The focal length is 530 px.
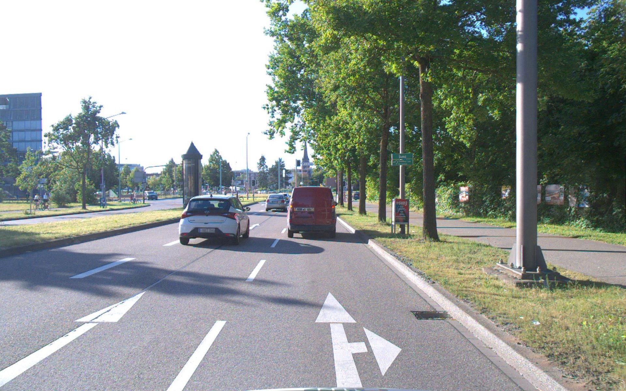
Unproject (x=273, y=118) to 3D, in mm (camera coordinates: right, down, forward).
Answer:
(-2746, -4321, 32201)

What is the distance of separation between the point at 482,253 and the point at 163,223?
17.6 m

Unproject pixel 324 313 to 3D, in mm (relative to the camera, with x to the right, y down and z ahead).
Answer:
(85, 1518, 6916)

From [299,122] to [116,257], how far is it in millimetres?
25087

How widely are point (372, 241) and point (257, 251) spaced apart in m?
3.77

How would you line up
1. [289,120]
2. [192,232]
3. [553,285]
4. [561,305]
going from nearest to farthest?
[561,305] → [553,285] → [192,232] → [289,120]

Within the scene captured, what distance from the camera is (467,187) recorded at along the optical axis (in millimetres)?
30307

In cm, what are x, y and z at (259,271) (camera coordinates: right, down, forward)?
(-116, 150, 1044)

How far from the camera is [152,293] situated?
8103mm

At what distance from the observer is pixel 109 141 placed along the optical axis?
2146 inches

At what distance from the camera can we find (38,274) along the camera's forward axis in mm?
9883

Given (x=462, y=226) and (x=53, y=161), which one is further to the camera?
(x=53, y=161)

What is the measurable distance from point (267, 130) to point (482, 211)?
15.7 metres

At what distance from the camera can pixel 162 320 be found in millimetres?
6401

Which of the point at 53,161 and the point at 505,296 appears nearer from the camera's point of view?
the point at 505,296

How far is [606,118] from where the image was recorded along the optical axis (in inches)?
704

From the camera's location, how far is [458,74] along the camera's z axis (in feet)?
57.5

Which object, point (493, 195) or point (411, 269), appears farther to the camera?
point (493, 195)

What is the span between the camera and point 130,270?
34.3ft

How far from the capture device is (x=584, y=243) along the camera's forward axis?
1368 cm

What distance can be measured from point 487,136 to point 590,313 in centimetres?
2032

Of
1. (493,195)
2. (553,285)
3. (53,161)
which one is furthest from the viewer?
(53,161)

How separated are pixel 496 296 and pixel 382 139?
17617 mm
